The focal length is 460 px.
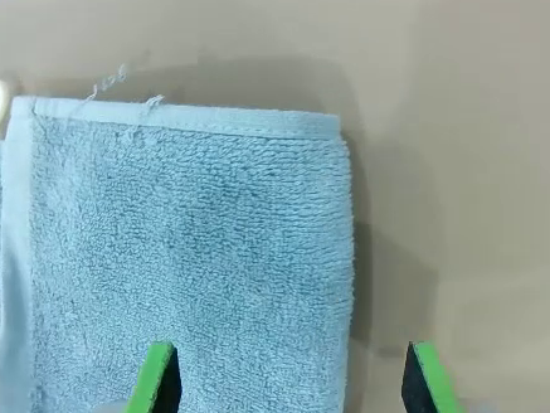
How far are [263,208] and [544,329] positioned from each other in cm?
10.7

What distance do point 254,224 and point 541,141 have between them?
96mm

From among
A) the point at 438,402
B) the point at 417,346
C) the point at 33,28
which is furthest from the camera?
the point at 33,28

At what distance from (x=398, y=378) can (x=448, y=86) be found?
10.6 cm

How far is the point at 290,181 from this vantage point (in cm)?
13.7

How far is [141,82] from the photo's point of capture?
0.167 m

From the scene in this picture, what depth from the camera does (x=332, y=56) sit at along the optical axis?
0.143 meters

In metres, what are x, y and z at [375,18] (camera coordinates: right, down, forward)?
(0.032, -0.061, 0.136)

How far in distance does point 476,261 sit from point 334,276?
4.9cm

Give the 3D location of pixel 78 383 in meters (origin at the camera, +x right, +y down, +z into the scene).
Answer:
(-0.094, 0.083, 0.193)

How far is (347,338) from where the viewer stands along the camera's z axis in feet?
0.484

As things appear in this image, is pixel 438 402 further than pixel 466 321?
No

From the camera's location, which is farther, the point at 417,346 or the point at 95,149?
the point at 95,149

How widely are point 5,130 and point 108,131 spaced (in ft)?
0.275

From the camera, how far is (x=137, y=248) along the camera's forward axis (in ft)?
0.543

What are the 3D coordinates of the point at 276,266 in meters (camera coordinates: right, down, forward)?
(0.000, 0.019, 0.146)

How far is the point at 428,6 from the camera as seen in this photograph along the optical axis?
0.130 m

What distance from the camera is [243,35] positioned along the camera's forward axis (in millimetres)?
151

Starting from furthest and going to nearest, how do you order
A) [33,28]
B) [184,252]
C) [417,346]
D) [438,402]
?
1. [33,28]
2. [184,252]
3. [417,346]
4. [438,402]

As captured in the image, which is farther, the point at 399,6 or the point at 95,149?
the point at 95,149

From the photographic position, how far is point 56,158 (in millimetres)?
173

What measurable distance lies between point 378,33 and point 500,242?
0.079 m

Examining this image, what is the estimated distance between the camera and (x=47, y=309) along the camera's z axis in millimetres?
193
